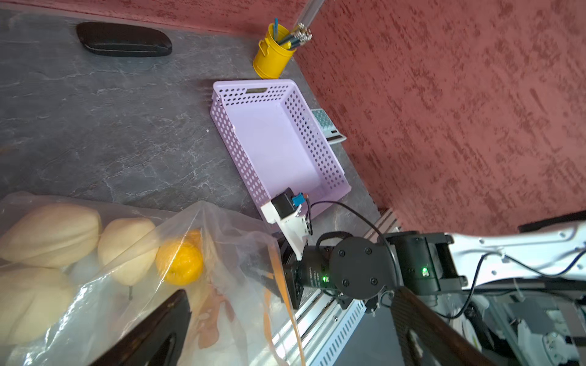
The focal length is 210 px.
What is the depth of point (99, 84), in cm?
39.2
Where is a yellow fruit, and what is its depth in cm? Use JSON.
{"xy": [180, 258], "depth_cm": 31.8}
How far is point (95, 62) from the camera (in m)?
0.402
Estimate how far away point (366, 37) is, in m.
0.658
